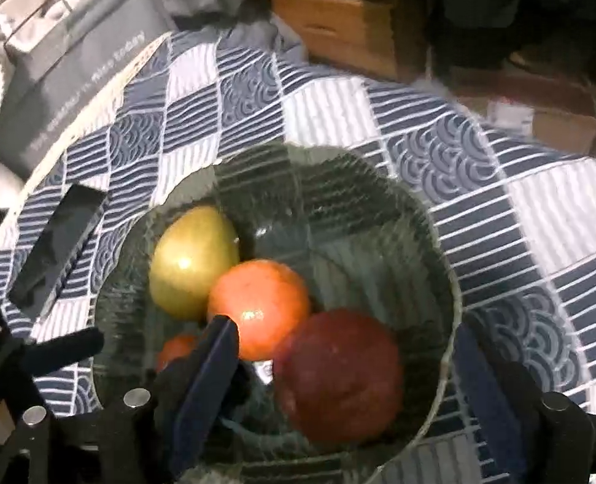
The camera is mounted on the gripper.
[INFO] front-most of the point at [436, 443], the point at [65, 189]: point at [436, 443]
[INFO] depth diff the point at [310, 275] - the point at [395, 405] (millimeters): 103
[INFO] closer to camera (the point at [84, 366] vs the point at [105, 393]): point at [105, 393]
